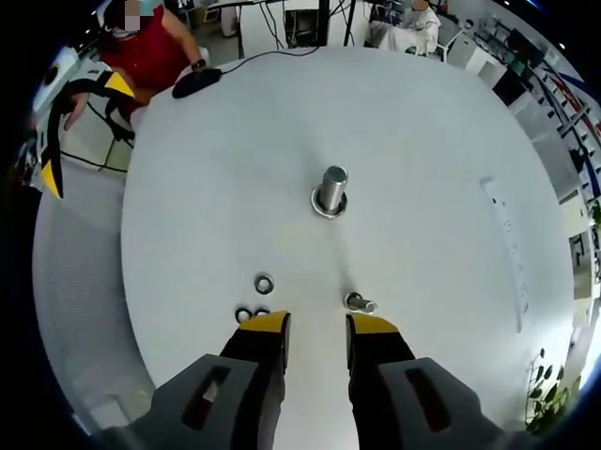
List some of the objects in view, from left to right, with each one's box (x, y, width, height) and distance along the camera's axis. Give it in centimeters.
1. black computer mouse: [172, 68, 51, 30]; 26.7 cm
2. small metal bolt: [318, 166, 30, 48]; 15.0 cm
3. small metal bolt: [343, 292, 34, 22]; 17.1 cm

